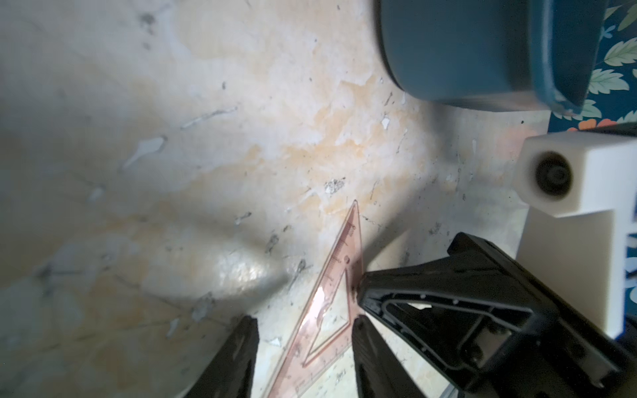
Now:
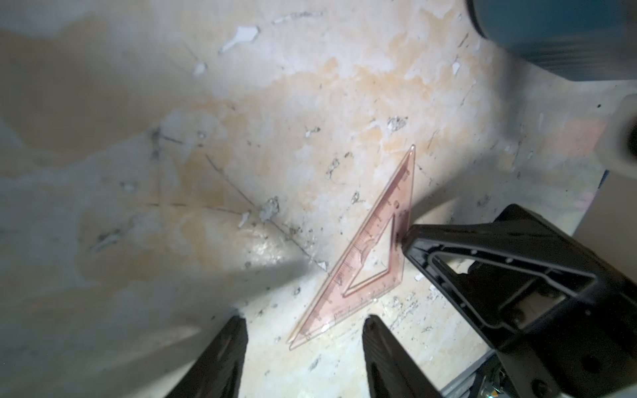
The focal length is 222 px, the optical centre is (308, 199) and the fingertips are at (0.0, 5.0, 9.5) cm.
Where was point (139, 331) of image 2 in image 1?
out of view
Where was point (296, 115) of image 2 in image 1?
[221, 207]
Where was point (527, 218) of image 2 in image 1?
[473, 248]
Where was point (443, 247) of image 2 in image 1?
[393, 295]
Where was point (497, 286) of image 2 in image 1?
[453, 323]
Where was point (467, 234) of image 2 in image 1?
[415, 277]
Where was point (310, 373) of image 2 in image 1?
out of view
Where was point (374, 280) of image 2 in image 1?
[336, 336]
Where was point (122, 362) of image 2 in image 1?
out of view
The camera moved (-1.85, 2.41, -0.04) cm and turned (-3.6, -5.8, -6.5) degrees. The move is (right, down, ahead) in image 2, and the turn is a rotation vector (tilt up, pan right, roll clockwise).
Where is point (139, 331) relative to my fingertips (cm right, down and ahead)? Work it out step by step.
Same point in image 1: out of view, so can't triangulate
Depth by eye ≈ 7.7 cm
Right of the camera ≈ -5.8 cm
Down from the camera ≈ 4.3 cm
Offset = (right, down, depth) − fingertips = (-5.8, 4.3, 7.7) − (0.0, 5.0, 9.5) = (-5.8, -0.7, -1.8) cm
Between the fingers? no
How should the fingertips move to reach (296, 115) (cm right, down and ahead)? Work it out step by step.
Same point in image 1: (221, 207)
Lens distortion: small, but non-square pixels can throw off triangulation
Depth by eye ≈ 8.3 cm
Right of the camera ≈ -0.4 cm
Down from the camera ≈ -3.0 cm
Offset = (right, down, depth) − fingertips = (-0.4, -3.0, 8.3) − (0.0, 5.0, 9.5) = (-0.4, -8.0, -1.2) cm
Between the fingers? no
